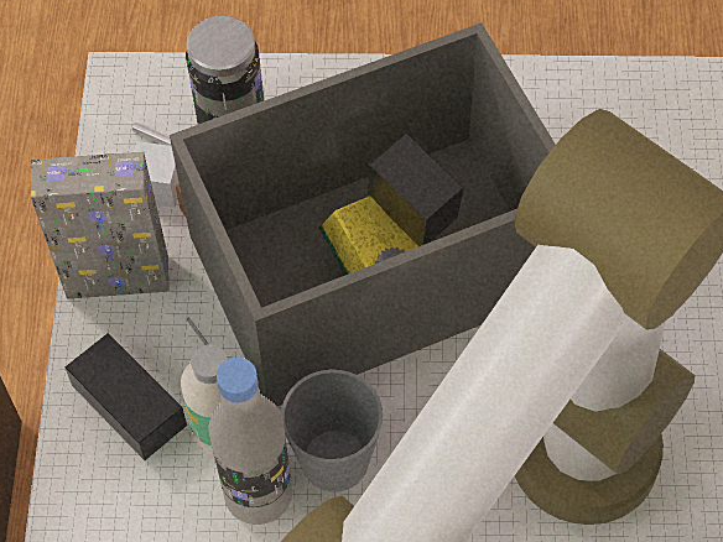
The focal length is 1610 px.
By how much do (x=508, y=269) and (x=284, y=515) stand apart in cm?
29.1

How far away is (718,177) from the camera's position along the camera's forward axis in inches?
61.59

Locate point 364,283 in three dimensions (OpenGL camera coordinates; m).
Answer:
(0.003, -0.011, -1.326)

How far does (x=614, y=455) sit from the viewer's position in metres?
1.250

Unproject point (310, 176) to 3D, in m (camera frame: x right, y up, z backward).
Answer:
(-0.049, 0.090, -1.523)

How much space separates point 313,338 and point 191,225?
0.651ft

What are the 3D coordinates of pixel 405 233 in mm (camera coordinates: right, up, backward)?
(40, 34, -1457)

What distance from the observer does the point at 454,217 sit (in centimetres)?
144.8

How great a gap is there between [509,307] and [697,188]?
14.2cm

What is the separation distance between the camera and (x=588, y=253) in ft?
3.302

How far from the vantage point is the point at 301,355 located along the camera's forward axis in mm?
1385

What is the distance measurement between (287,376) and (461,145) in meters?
0.323

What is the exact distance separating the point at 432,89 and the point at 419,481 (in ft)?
1.743

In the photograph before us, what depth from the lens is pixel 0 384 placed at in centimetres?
234.1

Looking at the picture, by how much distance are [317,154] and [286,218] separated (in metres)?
0.082

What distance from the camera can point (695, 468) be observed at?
55.61 inches

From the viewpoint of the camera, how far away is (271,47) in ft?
9.289

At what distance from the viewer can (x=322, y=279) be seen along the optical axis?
151.1cm
